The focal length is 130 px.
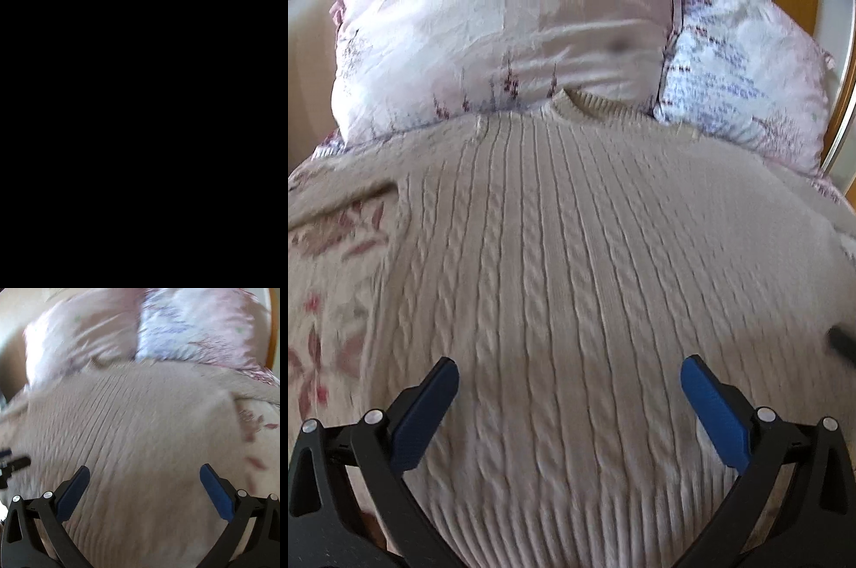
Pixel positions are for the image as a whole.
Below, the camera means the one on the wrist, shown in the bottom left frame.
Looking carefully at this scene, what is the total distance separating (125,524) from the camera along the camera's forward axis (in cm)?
8.9

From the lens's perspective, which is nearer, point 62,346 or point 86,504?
point 86,504

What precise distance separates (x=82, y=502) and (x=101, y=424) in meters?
0.107

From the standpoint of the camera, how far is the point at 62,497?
64 millimetres

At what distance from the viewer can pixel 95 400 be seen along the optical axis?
23.3cm

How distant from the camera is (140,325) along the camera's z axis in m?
0.329

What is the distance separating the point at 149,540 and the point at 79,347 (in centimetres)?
48.8

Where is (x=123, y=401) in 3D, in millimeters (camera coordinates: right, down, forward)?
(-27, -44, 217)

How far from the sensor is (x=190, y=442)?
13.7 cm

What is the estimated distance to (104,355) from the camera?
37.4 centimetres

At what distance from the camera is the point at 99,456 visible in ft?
0.468

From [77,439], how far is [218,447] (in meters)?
0.176

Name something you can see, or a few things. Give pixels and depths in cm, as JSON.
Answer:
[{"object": "sweater", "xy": [203, 431], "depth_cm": 14.4}]

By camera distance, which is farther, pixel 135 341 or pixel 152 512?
pixel 135 341

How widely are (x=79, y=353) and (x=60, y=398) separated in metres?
0.198

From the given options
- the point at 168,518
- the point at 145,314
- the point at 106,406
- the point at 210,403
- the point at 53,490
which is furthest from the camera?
the point at 145,314

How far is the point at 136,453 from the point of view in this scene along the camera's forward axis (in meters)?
0.142

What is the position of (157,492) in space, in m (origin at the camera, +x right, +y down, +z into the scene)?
(0.015, 0.057, 0.106)
